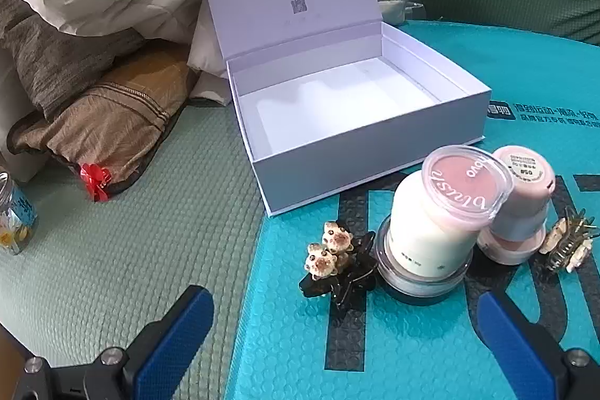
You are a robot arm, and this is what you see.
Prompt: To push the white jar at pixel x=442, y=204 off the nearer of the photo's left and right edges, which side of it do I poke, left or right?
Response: left

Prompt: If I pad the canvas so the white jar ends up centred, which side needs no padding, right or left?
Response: left

